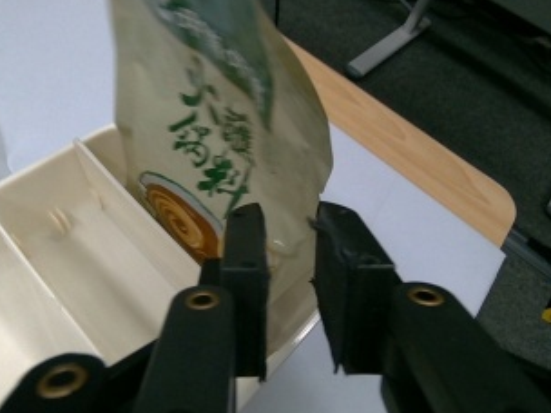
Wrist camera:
I'm wondering how far the tray @ (8,290) is from the green pouch @ (225,127). [cm]
14.7
Between the green pouch @ (225,127) and the tray @ (8,290), which is further from where the shot was taken?
tray
What distance is there between point (486,15) and point (512,288)? [cm]
131.3
Measure the straight-line distance from point (374,297) to point (4,125). [cm]
27.2
What distance separates point (374,297) from the camera? [cm]
7.6
